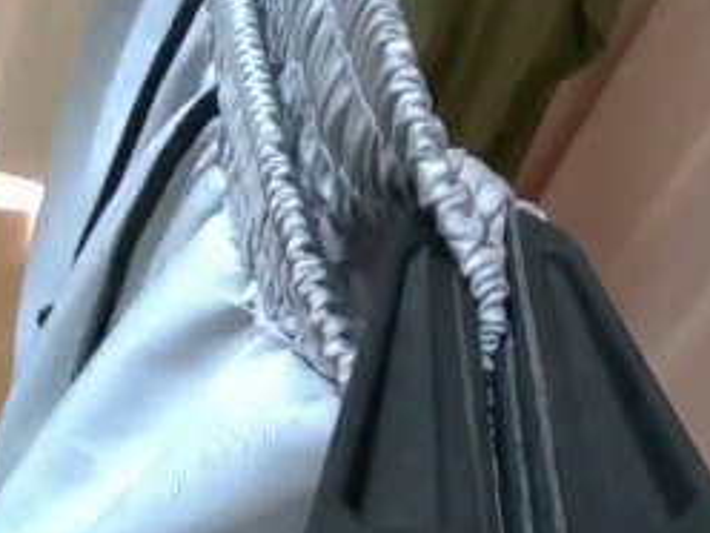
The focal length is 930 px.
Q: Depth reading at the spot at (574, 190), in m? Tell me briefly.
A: Estimated at 0.906 m.
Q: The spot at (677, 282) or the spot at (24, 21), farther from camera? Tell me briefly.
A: The spot at (24, 21) is deeper.
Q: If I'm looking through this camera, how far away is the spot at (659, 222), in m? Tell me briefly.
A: Approximately 0.865 m.
